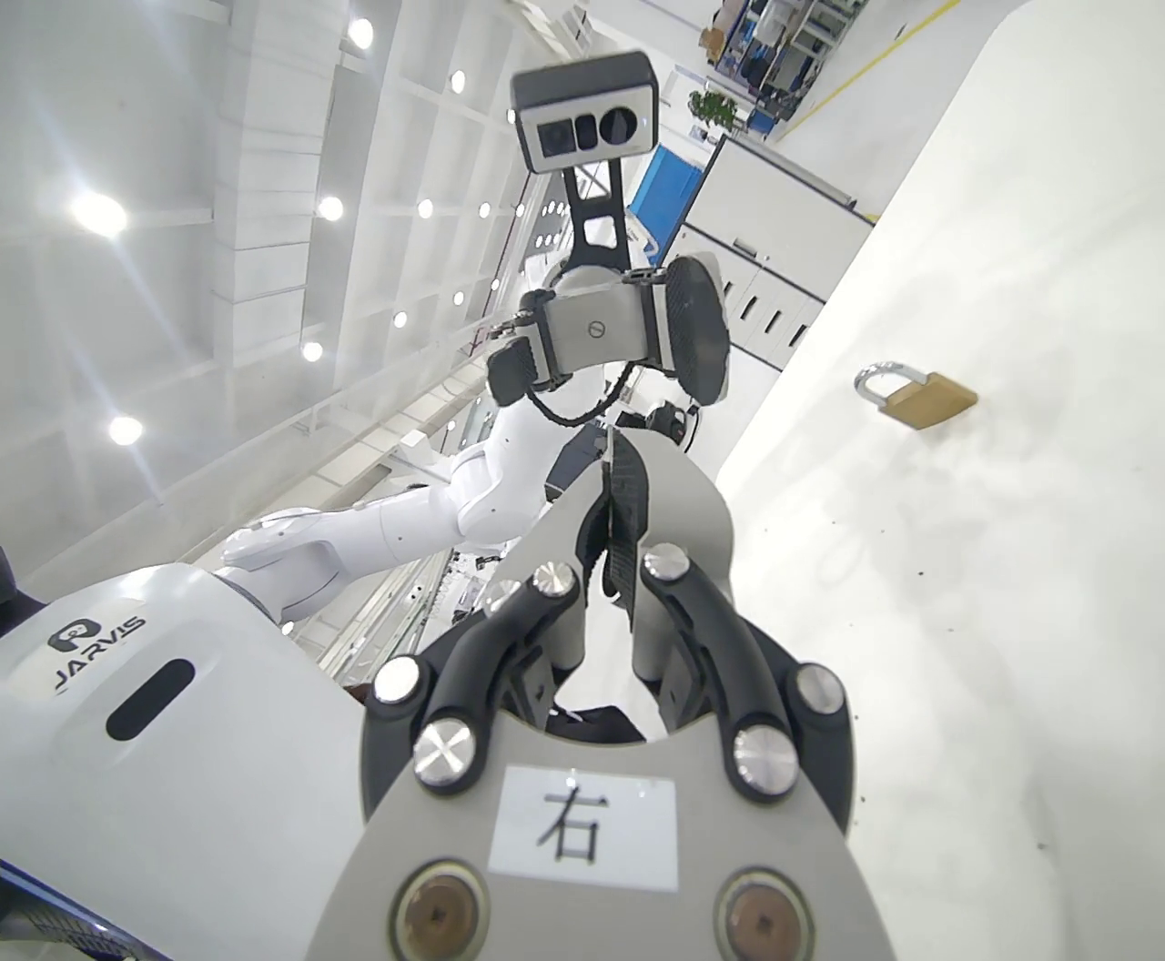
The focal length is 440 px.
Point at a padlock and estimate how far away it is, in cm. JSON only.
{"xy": [919, 399], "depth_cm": 27.1}
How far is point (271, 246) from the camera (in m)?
3.325
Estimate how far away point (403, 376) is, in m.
5.924
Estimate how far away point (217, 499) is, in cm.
406.1
